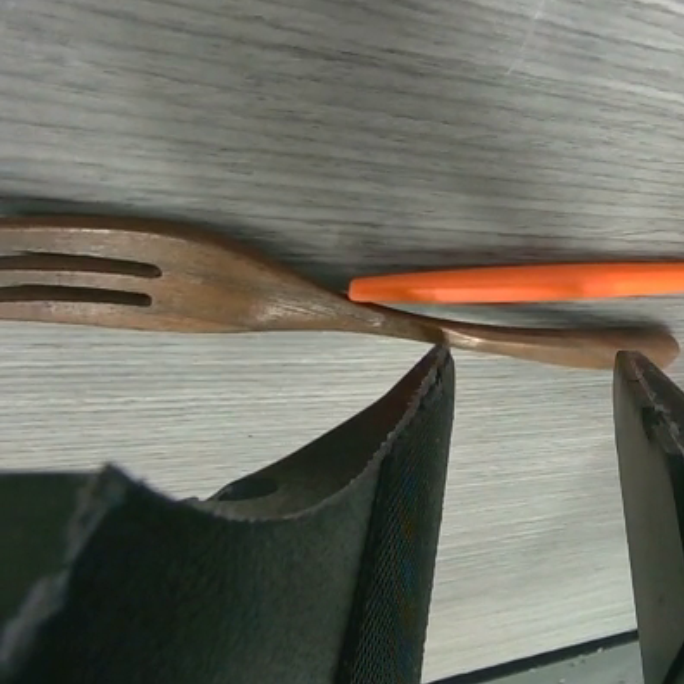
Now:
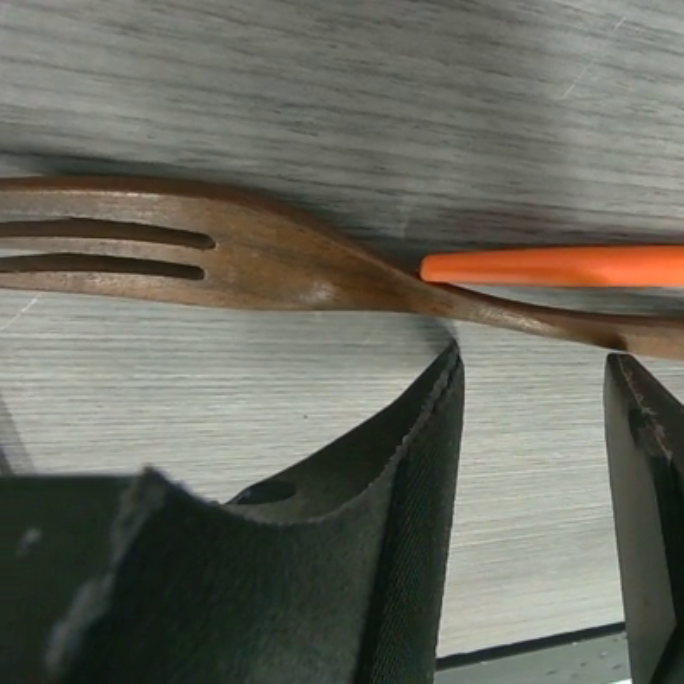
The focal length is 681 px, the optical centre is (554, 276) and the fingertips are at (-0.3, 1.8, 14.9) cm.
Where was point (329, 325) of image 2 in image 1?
[267, 346]
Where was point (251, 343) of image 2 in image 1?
[197, 365]
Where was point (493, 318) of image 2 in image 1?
[419, 334]
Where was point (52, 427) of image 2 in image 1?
[7, 455]
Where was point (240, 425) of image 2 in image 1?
[188, 447]
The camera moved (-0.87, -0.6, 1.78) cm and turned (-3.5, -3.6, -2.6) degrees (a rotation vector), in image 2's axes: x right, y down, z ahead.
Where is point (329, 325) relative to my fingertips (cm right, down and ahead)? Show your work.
In image 1: (267, 346)
Lens distortion: small
Without the rotation = (267, 346) rotated by (3.5, 3.6, 2.6) degrees = (315, 291)
Parallax in y = 291 - 325 = -34 px
Pixels from centre = 291 - 276 = 15 px
Depth = (focal length × move down - pixels from centre × move ahead) / parallax = (681 × (-0.6) - 15 × 1.78) / (-34) = (-408.6 - 26.7) / (-34) = -435.3 / (-34) = 12.8 cm
Right of the camera = (x - centre x) × depth / focal length = (329 - 554) × 12.8 / 681 = -4.2 cm
Down from the camera = (y - centre y) × depth / focal length = (325 - 276) × 12.8 / 681 = 0.9 cm
Offset = (right, down, depth) - fingertips = (-4.2, 0.9, 12.8) - (-0.3, 1.8, 14.9) = (-3.9, -0.9, -2.1) cm
If I closed now, would that point be between the fingertips? no
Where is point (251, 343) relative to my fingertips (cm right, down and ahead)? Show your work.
In image 1: (197, 365)
Lens distortion: small
Without the rotation = (197, 365) rotated by (3.5, 3.6, 2.6) degrees = (249, 306)
Parallax in y = 306 - 343 = -37 px
Pixels from centre = 306 - 276 = 30 px
Depth = (focal length × move down - pixels from centre × move ahead) / parallax = (681 × (-0.6) - 30 × 1.78) / (-37) = (-408.6 - 53.4) / (-37) = -462 / (-37) = 12.5 cm
Right of the camera = (x - centre x) × depth / focal length = (251 - 554) × 12.5 / 681 = -5.6 cm
Down from the camera = (y - centre y) × depth / focal length = (343 - 276) × 12.5 / 681 = 1.2 cm
Offset = (right, down, depth) - fingertips = (-5.6, 1.2, 12.5) - (-0.3, 1.8, 14.9) = (-5.3, -0.6, -2.4) cm
If I closed now, would that point be between the fingertips? no
